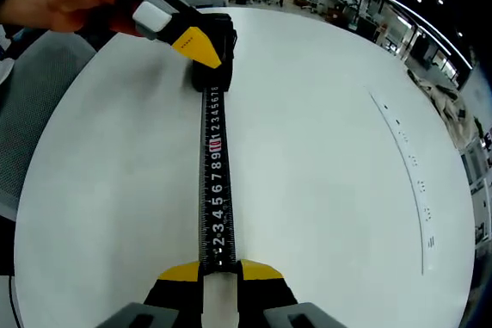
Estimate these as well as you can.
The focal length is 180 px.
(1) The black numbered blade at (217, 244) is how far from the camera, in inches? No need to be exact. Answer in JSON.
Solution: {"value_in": 5}
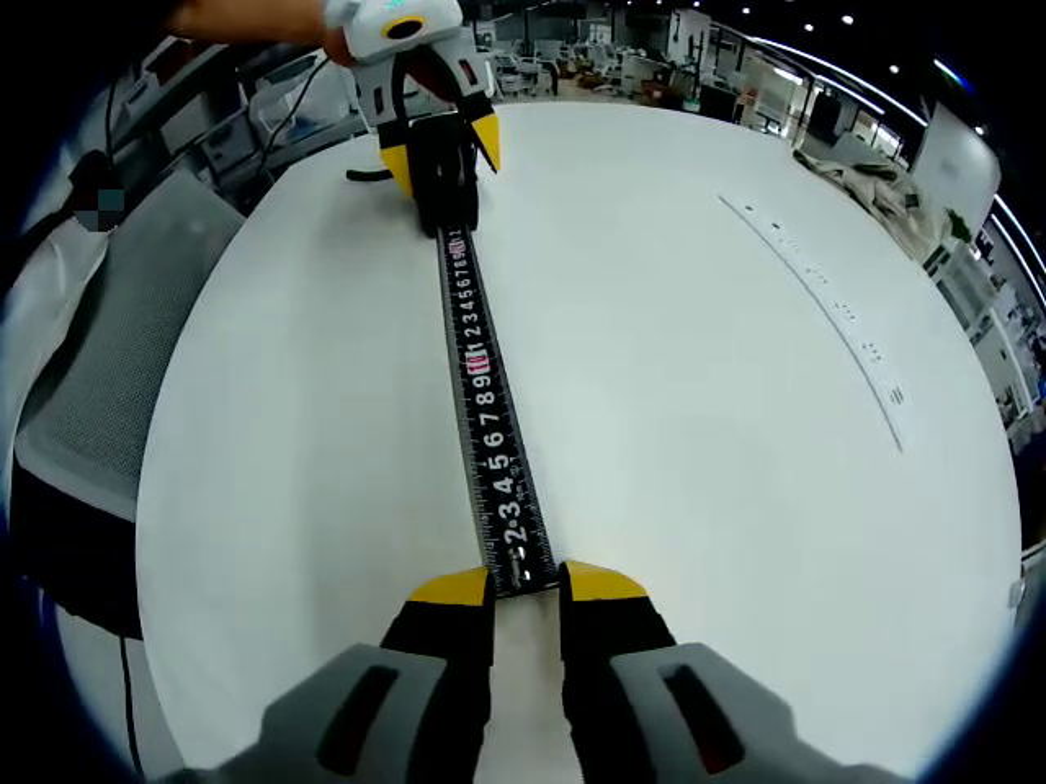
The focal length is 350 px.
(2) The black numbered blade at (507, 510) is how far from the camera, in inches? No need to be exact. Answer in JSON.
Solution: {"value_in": 5}
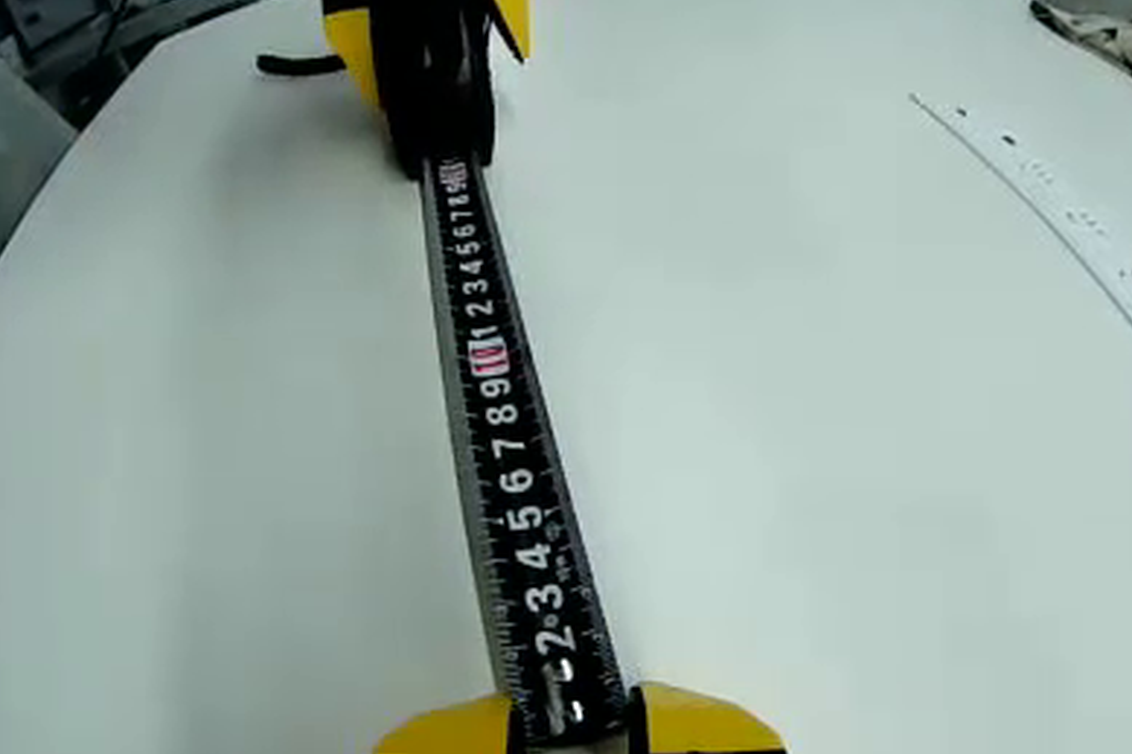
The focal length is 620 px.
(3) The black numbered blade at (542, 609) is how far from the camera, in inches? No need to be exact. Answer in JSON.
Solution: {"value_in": 5}
